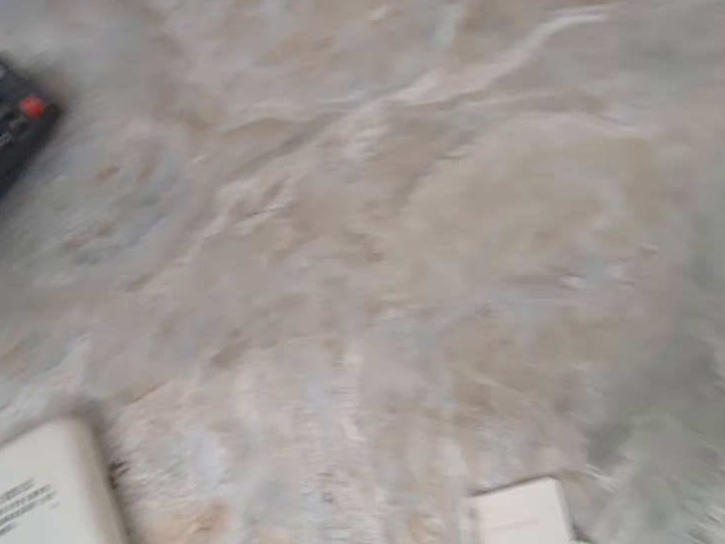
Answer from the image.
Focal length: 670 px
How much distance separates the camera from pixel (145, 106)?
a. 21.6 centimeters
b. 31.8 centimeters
b
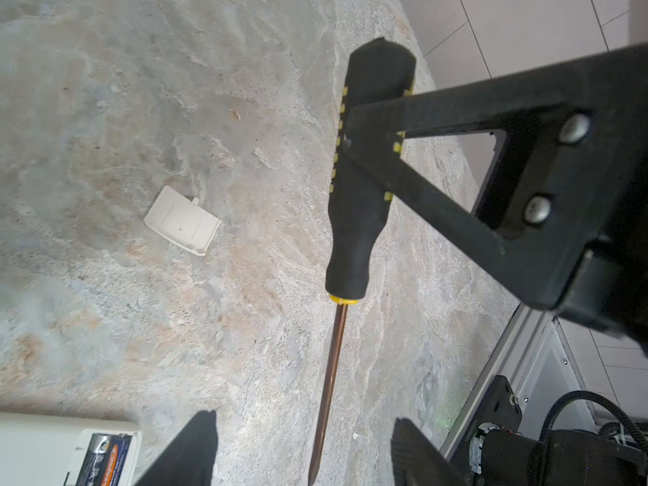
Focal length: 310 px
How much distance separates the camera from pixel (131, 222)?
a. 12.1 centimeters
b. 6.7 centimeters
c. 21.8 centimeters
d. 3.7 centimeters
c
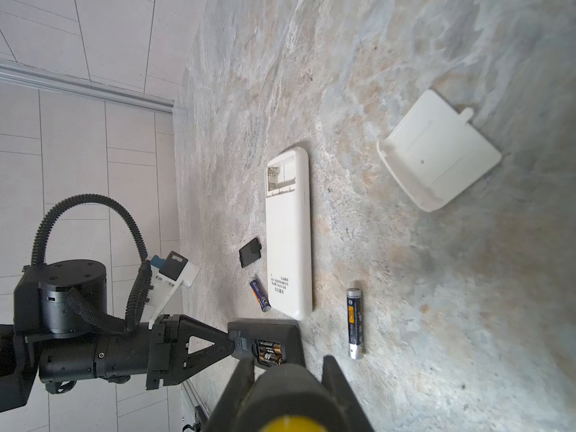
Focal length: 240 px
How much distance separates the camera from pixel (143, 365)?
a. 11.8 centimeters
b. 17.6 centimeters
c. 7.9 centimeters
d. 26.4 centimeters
d
